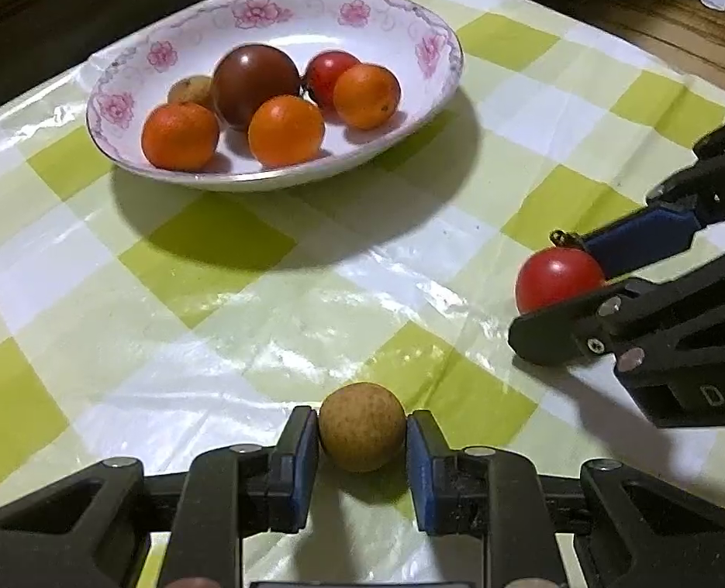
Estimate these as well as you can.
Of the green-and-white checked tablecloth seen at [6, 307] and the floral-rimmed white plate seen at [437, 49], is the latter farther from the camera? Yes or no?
Yes
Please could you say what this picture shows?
It shows two robotic grippers each holding a small round item above a checked tablecloth, with a floral dish of similar round items nearby.
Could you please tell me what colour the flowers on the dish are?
Pink.
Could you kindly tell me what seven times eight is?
Seven times eight is fifty-six.
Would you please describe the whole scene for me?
Two black gripper arms are working over a table with a checked cloth, each holding a small round item: one tan and one red. Behind them is a shallow white dish with a floral rim, holding several round items in orange, red, dark brown and tan.
